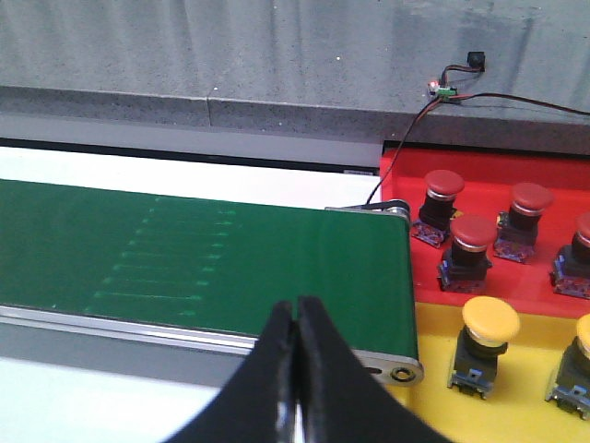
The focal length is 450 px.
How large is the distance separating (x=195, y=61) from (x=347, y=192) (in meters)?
0.291

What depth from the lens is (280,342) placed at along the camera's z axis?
0.293 ft

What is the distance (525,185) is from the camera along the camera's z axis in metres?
0.438

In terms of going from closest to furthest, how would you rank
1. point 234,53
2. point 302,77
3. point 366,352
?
point 366,352 < point 302,77 < point 234,53

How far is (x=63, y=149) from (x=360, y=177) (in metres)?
0.420

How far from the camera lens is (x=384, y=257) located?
0.373 meters

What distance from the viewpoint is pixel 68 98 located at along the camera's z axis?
583 millimetres

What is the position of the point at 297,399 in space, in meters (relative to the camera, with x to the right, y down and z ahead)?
(0.001, 0.037, 0.090)

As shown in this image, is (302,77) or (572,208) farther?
(302,77)

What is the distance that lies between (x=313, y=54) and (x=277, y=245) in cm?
39.0

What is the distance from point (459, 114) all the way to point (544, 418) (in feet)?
1.053

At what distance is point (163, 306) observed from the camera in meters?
0.332

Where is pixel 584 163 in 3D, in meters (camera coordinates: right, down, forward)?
(0.347, -0.056, 0.543)

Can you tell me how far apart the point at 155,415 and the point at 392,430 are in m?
0.326

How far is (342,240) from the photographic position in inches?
15.34

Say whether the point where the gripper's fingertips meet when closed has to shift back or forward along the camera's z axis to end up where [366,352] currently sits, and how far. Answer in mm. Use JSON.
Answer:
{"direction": "forward", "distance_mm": 186}

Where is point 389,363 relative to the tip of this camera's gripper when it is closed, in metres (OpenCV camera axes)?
(0.061, 0.068, 0.183)

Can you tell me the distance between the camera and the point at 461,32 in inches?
29.79

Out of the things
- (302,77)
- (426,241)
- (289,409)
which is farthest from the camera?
(302,77)

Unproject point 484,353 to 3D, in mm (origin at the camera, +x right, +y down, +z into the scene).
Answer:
(136, 100, 323)

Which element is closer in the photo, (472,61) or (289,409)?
(289,409)

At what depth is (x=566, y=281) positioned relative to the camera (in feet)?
1.372

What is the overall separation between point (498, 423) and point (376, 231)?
169 mm

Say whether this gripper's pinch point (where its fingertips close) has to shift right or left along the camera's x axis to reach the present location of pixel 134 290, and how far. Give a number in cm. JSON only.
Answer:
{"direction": "left", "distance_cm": 12.2}

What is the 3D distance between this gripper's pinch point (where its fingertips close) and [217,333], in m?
0.214

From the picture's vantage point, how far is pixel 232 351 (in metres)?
0.320
